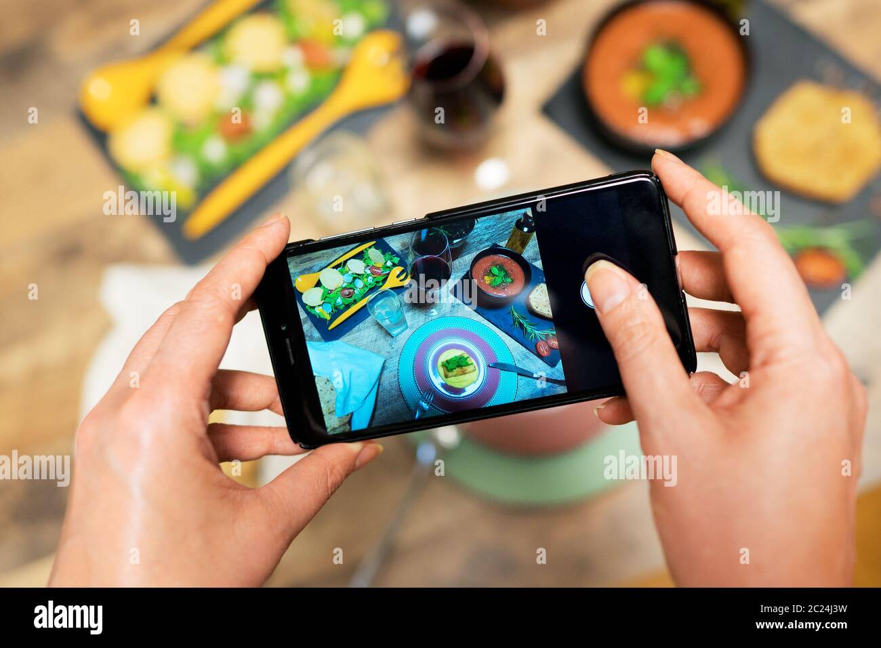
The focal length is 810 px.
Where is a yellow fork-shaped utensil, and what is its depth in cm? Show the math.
Position in the image: (347, 97)
Endpoints: (185, 234), (400, 47)
Apparent size = √((400 - 185)² + (234 - 47)²) = 285 px
Physical size ≈ 26.0 cm
Distance from the camera = focal length × physical size / apparent size = 810 × 26.0 / 285 = 73.9 cm
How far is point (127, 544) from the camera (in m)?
0.457
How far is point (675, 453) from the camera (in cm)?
46.6
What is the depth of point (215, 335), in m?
0.501
